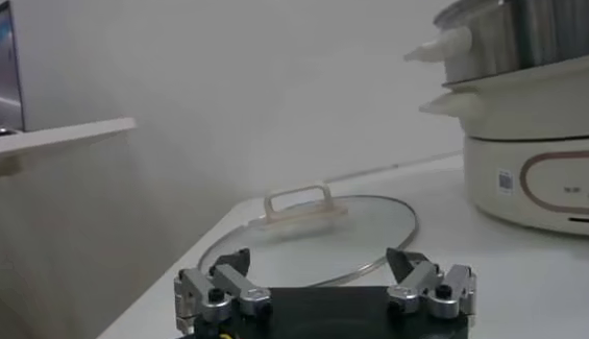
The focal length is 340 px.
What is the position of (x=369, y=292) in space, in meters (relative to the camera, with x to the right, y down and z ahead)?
(0.036, 0.059, 0.163)

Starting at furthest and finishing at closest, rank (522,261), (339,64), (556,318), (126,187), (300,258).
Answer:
(126,187) → (339,64) → (300,258) → (522,261) → (556,318)

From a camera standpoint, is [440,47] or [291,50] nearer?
[440,47]

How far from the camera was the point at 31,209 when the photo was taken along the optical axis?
93.5 cm

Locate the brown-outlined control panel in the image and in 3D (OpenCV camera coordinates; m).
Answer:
(580, 188), at (0.228, 0.015, 0.267)

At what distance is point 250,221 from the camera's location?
60.0 cm

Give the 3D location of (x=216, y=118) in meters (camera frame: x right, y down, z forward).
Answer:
(-0.178, -0.116, 0.787)

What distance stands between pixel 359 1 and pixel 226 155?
0.434m

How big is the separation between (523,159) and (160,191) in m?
0.775

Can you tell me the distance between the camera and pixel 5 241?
3.204ft

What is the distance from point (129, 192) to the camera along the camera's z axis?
869 millimetres

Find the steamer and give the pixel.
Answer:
[548,178]

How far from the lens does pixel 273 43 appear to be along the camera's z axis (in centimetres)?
72.8

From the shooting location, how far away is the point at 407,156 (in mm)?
733

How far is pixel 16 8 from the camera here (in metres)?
0.807

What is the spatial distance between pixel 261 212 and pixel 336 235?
25.6 cm

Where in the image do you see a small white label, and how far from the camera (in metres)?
(506, 179), 0.321 metres

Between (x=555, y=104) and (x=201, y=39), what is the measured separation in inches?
26.59

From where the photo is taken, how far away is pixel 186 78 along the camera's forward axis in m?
0.778

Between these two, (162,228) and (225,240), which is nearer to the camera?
(225,240)
